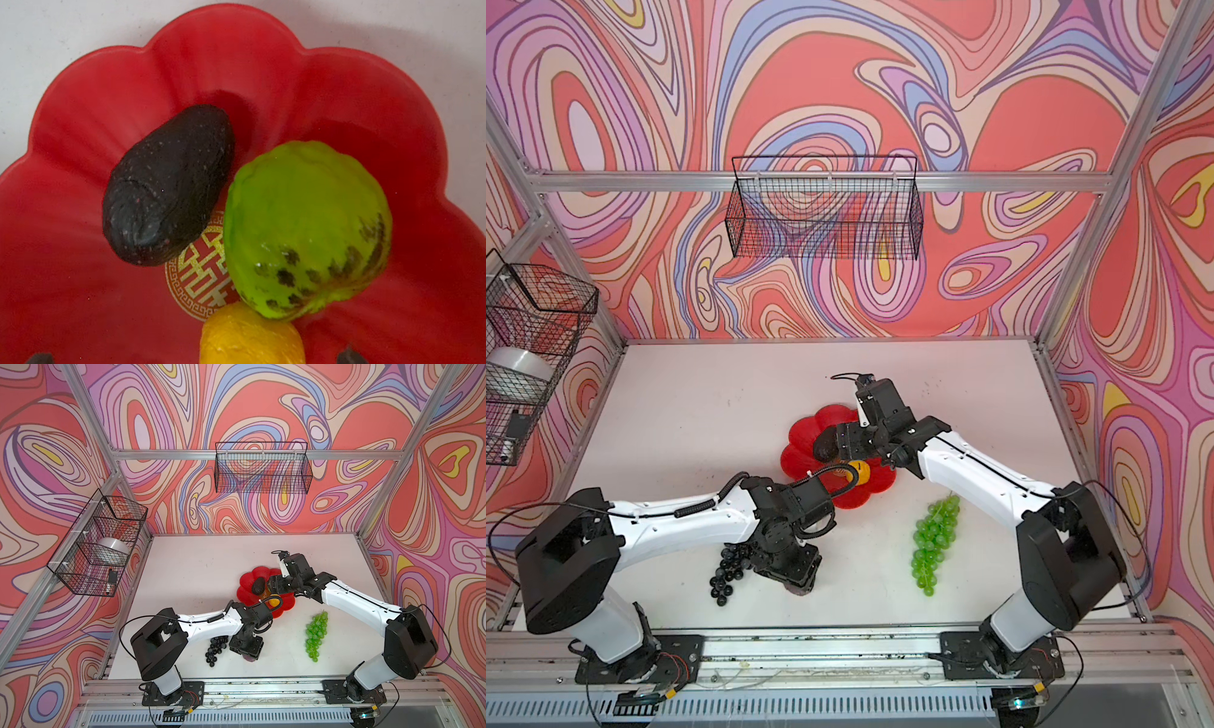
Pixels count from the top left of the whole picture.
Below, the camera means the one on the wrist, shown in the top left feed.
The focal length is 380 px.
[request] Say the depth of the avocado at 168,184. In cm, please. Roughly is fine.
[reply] 19cm, roughly.
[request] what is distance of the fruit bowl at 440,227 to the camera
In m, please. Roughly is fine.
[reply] About 0.18m.
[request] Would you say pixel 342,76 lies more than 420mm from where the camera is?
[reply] No
